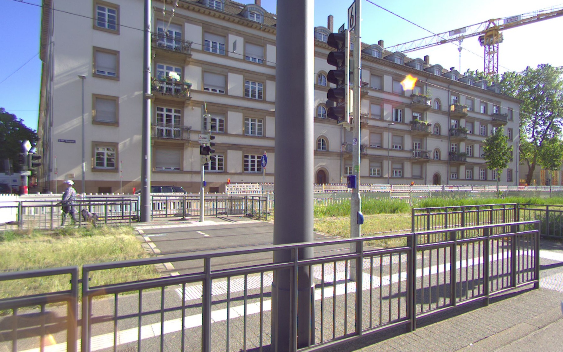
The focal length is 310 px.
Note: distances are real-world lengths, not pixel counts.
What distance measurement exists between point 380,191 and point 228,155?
509 inches

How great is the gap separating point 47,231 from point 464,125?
49.1m

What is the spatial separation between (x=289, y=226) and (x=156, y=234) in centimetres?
430

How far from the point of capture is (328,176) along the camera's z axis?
31430mm

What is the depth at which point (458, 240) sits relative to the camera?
7780 mm

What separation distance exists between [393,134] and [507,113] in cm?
2782

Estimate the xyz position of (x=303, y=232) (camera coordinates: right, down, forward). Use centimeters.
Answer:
(67, 163, 916)

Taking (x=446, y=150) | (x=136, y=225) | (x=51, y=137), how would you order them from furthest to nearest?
(x=446, y=150), (x=51, y=137), (x=136, y=225)

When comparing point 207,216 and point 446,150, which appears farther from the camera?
point 446,150

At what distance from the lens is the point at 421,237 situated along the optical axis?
7770 millimetres

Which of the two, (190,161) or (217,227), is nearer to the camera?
(217,227)

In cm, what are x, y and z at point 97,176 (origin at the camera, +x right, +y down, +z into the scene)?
(-1279, 7, 2114)

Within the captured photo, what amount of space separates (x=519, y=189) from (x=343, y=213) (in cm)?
2394

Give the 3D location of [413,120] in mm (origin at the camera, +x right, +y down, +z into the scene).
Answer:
(15999, -6501, 37147)

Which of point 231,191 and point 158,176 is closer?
point 231,191

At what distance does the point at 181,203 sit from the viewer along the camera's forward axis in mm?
12868

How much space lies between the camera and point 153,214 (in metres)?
14.5

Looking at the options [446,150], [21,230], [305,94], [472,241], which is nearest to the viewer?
[305,94]

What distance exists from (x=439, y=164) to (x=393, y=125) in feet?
32.1

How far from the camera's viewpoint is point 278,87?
2.56 m

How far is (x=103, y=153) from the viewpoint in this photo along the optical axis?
21.5 metres

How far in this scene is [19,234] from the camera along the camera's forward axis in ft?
27.8

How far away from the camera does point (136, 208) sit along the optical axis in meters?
13.9
